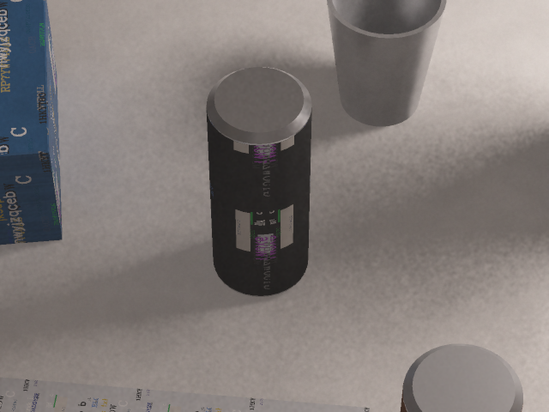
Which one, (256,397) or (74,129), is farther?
(74,129)

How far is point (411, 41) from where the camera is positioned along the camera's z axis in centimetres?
98.0

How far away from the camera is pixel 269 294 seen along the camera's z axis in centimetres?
95.8

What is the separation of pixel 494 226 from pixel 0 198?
27.9 centimetres

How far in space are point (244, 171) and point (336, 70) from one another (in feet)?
0.575

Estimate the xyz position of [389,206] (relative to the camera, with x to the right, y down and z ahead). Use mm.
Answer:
(66, 0, 1005)

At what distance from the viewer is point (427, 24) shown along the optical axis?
0.980 meters

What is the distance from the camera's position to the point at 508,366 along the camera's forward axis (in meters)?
0.775

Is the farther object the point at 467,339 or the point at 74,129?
the point at 74,129

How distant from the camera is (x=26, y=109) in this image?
3.116 feet

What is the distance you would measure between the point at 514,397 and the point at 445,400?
0.030 metres

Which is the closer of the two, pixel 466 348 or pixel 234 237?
pixel 466 348

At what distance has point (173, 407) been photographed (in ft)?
3.010

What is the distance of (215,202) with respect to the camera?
918 mm

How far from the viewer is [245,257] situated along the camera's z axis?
0.934 metres

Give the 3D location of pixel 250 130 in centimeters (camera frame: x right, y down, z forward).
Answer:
(-1.2, -3.7, 86.2)

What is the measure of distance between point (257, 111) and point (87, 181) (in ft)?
0.594
